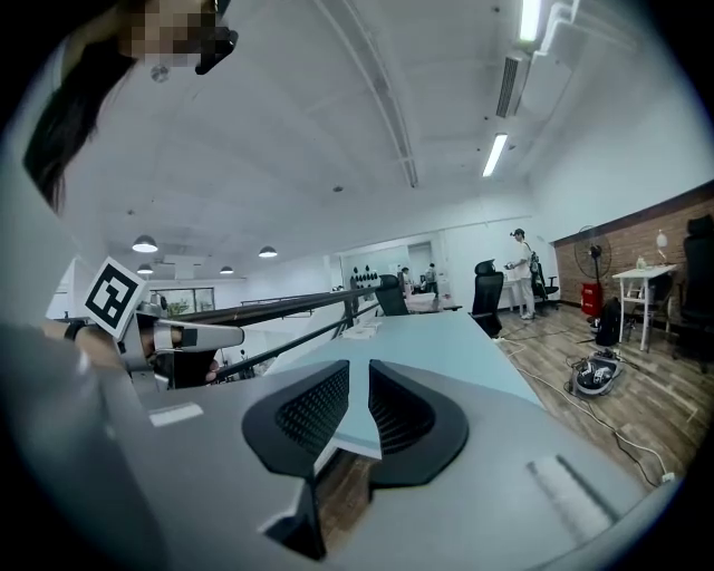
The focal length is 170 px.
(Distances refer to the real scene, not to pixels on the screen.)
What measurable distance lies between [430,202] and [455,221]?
0.775m

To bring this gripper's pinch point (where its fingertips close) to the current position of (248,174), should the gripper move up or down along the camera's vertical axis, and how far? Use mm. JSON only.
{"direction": "up", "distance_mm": 2153}

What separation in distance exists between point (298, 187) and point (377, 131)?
2192mm

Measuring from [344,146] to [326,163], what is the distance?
0.532 meters

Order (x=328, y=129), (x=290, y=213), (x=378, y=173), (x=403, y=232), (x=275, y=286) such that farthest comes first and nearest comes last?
(x=275, y=286), (x=290, y=213), (x=403, y=232), (x=378, y=173), (x=328, y=129)

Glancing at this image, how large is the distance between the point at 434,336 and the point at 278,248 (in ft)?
18.137

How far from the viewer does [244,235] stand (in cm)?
474.3

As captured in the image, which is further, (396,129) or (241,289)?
(241,289)

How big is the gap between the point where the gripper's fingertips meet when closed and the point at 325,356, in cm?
65.9

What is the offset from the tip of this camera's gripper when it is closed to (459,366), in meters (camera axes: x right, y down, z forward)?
(0.316, 0.217, 0.327)

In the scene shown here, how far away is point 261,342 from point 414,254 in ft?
20.885

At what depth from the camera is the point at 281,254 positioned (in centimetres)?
514.9

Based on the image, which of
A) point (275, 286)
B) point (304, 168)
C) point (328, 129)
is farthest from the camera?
point (275, 286)

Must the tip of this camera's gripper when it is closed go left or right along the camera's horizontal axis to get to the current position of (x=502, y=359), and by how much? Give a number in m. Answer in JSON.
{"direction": "right", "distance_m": 0.451}

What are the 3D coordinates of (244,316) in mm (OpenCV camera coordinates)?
(-436, 145, 565)

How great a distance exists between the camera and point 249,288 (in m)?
5.395

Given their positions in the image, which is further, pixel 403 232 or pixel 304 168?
pixel 403 232

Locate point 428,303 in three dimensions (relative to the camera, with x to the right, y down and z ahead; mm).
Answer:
(937, 337, 2104)

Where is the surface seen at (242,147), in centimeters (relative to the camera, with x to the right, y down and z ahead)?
(-194.9, -220.9, 204.9)

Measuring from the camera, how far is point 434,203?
3657mm

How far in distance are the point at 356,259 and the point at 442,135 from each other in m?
3.965

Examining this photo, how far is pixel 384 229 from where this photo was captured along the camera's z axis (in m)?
4.147

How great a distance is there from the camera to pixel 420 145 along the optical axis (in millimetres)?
2455

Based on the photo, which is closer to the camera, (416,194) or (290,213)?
(416,194)

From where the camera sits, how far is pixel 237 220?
3.973 metres

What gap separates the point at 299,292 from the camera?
500.0cm

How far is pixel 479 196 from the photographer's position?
322.5 centimetres
